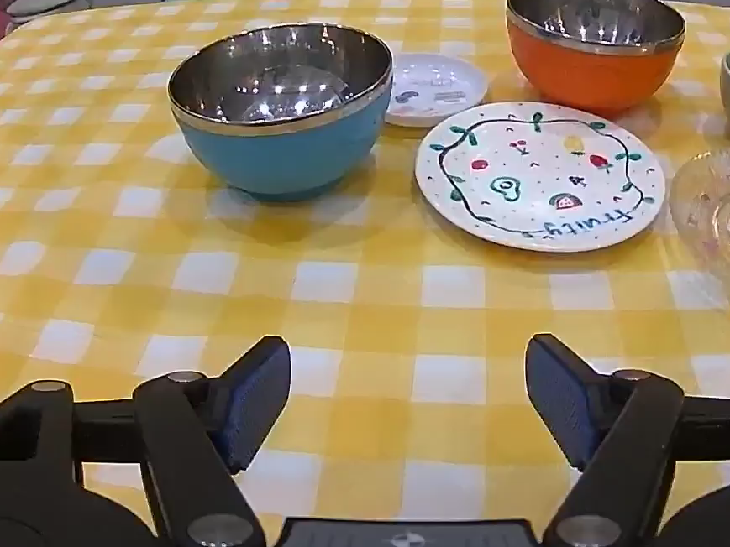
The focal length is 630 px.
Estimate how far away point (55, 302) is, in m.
0.283
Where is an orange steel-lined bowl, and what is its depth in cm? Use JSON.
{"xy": [597, 47], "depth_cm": 35.1}
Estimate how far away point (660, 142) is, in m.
0.391
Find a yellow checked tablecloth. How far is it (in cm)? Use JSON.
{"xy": [68, 244], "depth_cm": 32.0}
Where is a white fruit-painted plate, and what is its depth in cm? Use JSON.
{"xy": [540, 174], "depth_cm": 35.0}
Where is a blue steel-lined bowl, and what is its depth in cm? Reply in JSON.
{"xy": [282, 122], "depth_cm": 28.6}
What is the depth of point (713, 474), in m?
0.193
